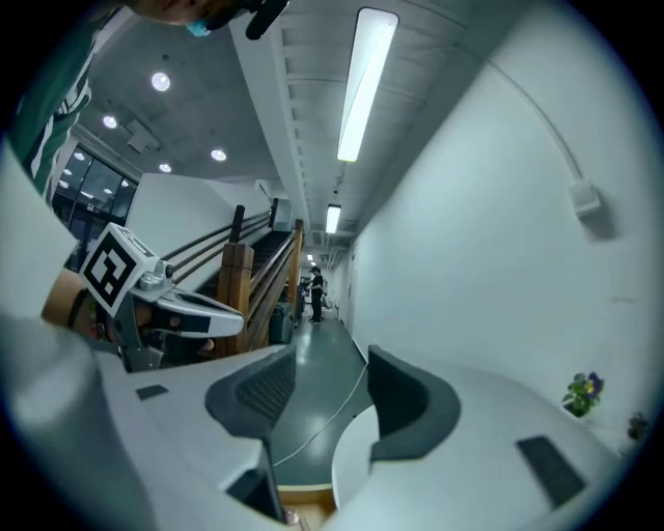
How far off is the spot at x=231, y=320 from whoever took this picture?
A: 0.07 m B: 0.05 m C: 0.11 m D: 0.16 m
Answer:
D
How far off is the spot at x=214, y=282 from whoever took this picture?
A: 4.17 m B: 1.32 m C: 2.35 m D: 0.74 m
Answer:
C
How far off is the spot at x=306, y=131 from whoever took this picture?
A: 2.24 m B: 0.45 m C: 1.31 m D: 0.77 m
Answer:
C
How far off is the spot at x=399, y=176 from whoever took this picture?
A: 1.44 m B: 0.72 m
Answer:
A
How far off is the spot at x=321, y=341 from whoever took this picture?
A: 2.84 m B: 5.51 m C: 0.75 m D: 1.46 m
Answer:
A
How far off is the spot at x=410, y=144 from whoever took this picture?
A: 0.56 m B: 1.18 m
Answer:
B
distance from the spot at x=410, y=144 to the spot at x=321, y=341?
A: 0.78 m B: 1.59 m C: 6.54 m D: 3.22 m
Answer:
D
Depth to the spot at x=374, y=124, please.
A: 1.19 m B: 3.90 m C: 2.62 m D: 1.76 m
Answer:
A
